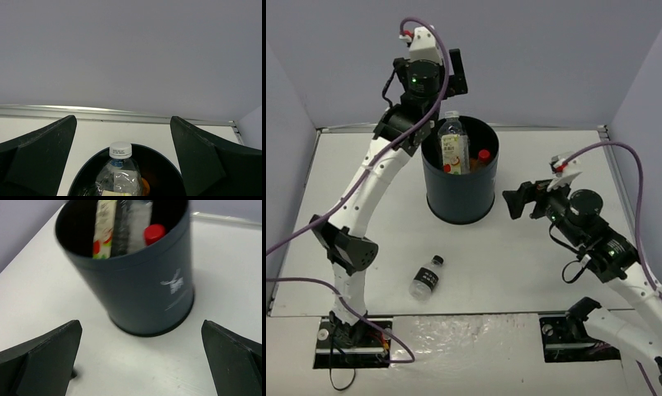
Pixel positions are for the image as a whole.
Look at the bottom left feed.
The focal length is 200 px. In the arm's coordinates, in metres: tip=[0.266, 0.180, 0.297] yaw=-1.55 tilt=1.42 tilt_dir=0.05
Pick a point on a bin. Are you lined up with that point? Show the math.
Bin: pixel (147, 286)
Where the gripper would land if lowered vertically: (172, 385)
Error right in the image ≈ -0.014 m
Error up in the image ≈ 0.111 m
Image right, in the arm's axes = (cos(yaw), sin(yaw)) = (cos(-1.55), sin(-1.55)) = (0.021, -1.000)
Image up, in the arm's axes = (-sin(yaw), cos(yaw)) = (1.000, 0.021)
Move = error right × image right + error up × image up = -0.014 × (0.021, -1.000) + 0.111 × (1.000, 0.021) = (0.111, 0.016) m
Target = tip + move = (0.266, 0.180) + (0.111, 0.016) = (0.377, 0.196) m
Distance to move = √(0.111² + 0.016²) = 0.112 m
Lined up (within 0.02 m)? 0.112 ≥ 0.02, so no
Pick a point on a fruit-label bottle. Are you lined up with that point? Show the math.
Fruit-label bottle: pixel (103, 222)
Where the gripper would land if lowered vertically: (172, 385)
Error right in the image ≈ -0.075 m
Error up in the image ≈ 0.215 m
Image right, in the arm's axes = (cos(yaw), sin(yaw)) = (cos(-1.55), sin(-1.55)) = (0.021, -1.000)
Image up, in the arm's axes = (-sin(yaw), cos(yaw)) = (1.000, 0.021)
Move = error right × image right + error up × image up = -0.075 × (0.021, -1.000) + 0.215 × (1.000, 0.021) = (0.213, 0.080) m
Target = tip + move = (0.266, 0.180) + (0.213, 0.080) = (0.479, 0.260) m
Distance to move = √(0.213² + 0.080²) = 0.228 m
Lined up (within 0.02 m)? 0.228 ≥ 0.02, so no
